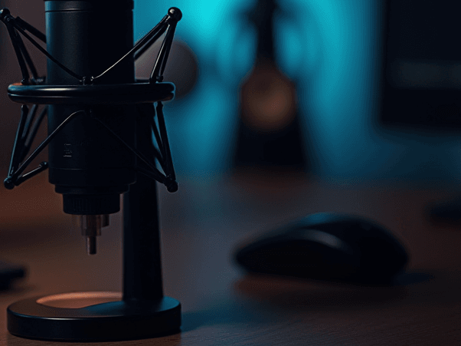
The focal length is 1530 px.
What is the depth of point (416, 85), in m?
1.364
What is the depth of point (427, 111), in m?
1.354
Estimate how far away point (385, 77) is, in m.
1.390
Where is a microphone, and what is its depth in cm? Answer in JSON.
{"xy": [95, 107], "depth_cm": 83.3}
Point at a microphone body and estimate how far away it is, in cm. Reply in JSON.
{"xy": [91, 54], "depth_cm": 83.4}
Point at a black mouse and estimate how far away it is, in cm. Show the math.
Pixel: (327, 251)
Edge pixels: (236, 251), (406, 251)
Size in pixels = 406 - 236 = 170 px
Real size ≈ 10.8 cm
Depth = focal length * real size / size in pixels = 1530 * 10.8 / 170 = 97.2 cm
